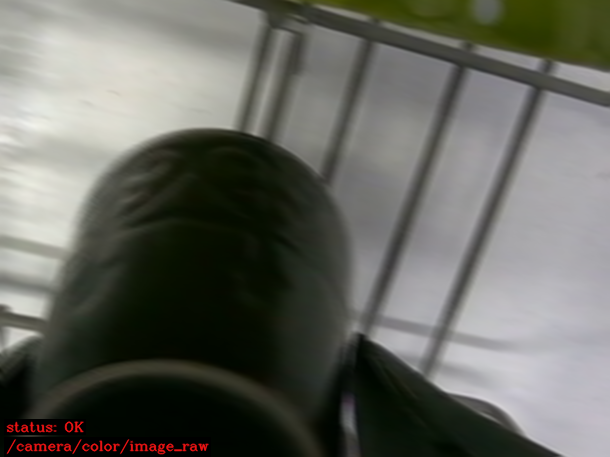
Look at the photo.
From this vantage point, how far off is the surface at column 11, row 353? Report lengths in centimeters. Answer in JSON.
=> {"value_cm": 12.6}
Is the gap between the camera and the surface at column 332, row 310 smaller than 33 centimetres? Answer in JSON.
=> {"value": true}
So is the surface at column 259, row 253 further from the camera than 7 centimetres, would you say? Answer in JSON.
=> {"value": true}
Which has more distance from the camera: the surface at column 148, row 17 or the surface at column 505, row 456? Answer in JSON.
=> {"value": "surface at column 148, row 17"}
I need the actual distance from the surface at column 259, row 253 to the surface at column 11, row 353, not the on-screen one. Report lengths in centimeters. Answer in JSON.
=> {"value_cm": 5.1}
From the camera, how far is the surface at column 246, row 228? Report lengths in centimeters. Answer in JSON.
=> {"value_cm": 12.7}
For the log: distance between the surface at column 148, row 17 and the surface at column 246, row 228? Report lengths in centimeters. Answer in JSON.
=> {"value_cm": 11.8}
